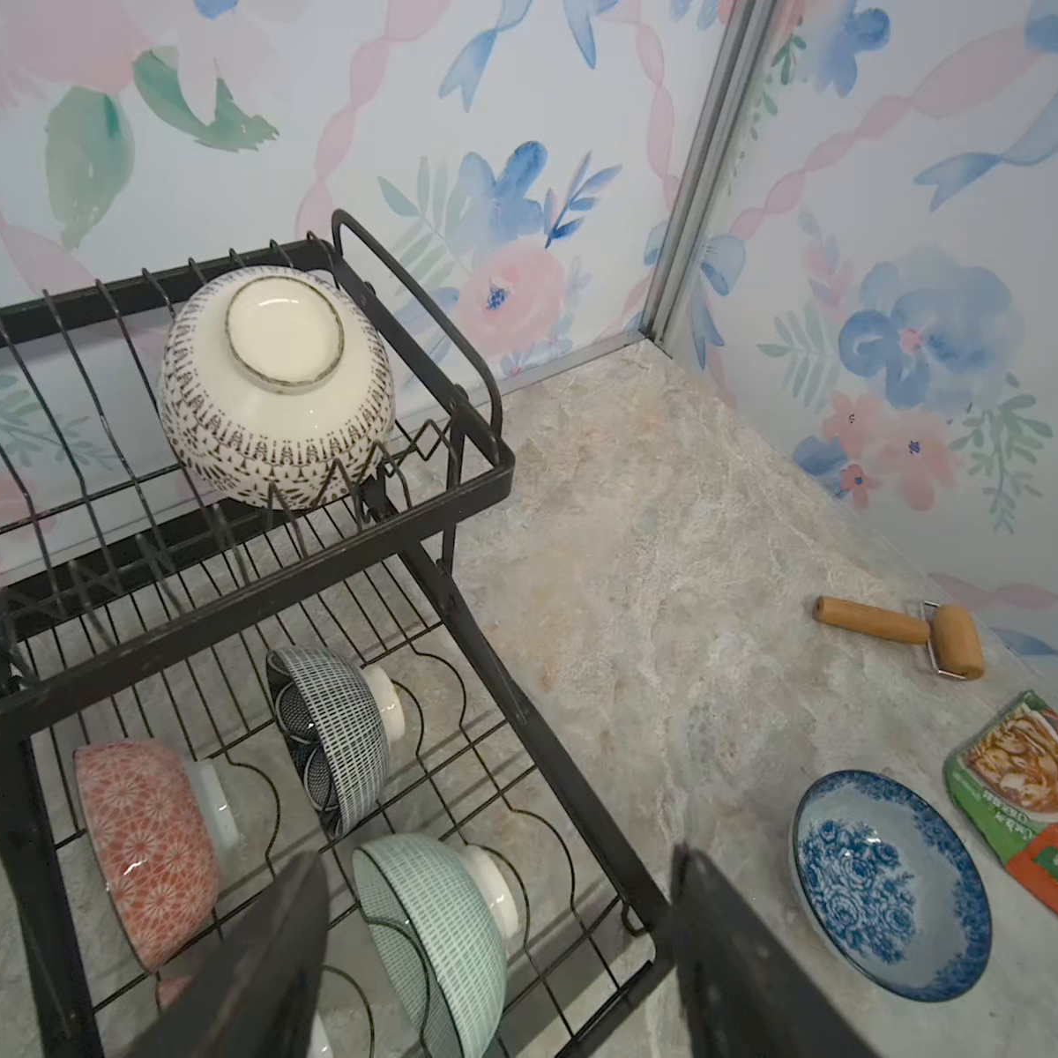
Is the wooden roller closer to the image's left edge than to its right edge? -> no
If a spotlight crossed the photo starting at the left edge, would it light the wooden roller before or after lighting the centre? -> after
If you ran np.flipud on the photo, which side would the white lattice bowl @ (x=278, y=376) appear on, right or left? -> left
